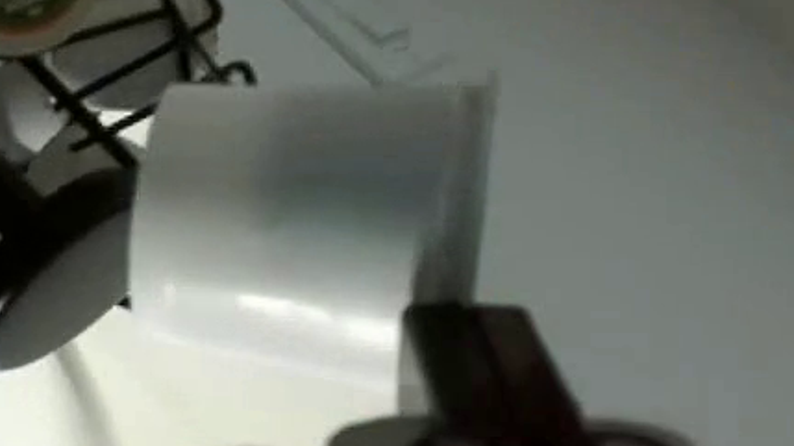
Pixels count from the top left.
* **viewer distance to the white pod:** 175 mm
* **width of the white pod in scene:** 47 mm
